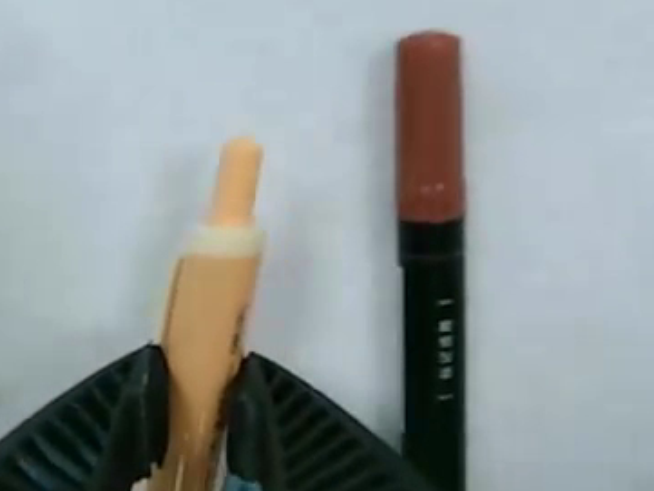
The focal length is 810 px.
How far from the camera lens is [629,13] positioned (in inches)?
4.95

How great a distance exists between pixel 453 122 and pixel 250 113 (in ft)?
0.110

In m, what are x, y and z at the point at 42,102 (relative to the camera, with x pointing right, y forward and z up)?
(-0.049, 0.139, 0.025)

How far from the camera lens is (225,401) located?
135mm

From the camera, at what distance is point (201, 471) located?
13.6 centimetres

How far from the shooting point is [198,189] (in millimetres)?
140

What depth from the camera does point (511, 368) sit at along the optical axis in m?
0.142

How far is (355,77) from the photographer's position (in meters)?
0.132

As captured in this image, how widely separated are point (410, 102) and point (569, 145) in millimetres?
27

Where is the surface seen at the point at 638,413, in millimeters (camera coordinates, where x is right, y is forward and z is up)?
(51, 141, -28)

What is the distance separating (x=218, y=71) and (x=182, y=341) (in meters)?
0.045

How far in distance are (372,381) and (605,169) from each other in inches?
2.03

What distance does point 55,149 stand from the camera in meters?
0.141

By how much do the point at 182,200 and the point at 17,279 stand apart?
37 millimetres

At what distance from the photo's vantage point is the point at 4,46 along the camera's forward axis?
0.137m

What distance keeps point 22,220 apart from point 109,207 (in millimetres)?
17

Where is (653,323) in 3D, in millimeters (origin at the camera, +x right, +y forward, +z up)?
(52, 137, -13)

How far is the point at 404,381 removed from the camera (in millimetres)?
138
